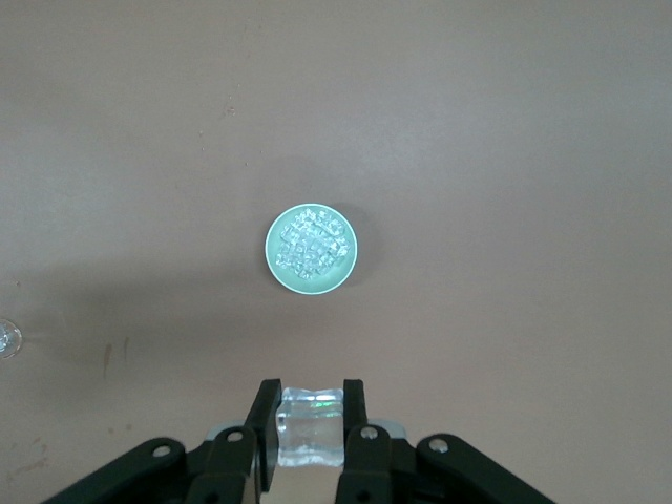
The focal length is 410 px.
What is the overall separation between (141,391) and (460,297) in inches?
21.72

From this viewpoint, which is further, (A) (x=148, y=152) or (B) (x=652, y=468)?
(B) (x=652, y=468)

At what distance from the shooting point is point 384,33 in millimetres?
595

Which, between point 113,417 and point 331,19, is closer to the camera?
point 331,19

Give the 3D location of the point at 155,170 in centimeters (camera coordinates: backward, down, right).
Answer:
(-62.2, -12.8, -28.1)

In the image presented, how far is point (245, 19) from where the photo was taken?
0.591 meters

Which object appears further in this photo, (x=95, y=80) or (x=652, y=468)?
(x=652, y=468)

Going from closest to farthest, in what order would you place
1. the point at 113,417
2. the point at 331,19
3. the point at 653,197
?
the point at 331,19 < the point at 653,197 < the point at 113,417

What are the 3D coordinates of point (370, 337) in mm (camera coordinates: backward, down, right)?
(-665, 137, 52)

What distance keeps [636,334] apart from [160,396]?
0.802 metres

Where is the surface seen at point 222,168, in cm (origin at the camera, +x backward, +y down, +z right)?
(-62.3, -13.1, -17.9)

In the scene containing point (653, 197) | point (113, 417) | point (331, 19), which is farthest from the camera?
point (113, 417)

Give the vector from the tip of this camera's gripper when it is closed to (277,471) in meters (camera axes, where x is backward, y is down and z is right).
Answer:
(-0.539, 0.320, -0.095)

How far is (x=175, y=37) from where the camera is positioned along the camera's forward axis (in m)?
0.593

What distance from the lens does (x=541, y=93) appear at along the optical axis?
60.9 centimetres

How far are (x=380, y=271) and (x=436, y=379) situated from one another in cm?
20.8

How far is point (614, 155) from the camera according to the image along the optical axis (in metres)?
0.623

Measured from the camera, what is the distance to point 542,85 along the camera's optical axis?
23.91 inches

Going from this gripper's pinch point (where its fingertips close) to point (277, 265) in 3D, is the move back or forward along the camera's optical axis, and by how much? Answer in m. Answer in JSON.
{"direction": "forward", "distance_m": 0.447}

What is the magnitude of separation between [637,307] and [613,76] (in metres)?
0.368

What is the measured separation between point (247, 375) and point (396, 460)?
0.605 metres

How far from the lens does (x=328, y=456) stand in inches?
5.89

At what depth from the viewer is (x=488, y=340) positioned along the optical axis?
668mm

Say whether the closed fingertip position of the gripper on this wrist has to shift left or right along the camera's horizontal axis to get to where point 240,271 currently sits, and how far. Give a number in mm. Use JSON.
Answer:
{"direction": "left", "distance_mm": 144}

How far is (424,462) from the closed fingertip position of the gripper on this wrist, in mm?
67

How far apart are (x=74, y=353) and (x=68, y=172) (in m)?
0.294

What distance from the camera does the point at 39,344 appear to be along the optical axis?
663 mm
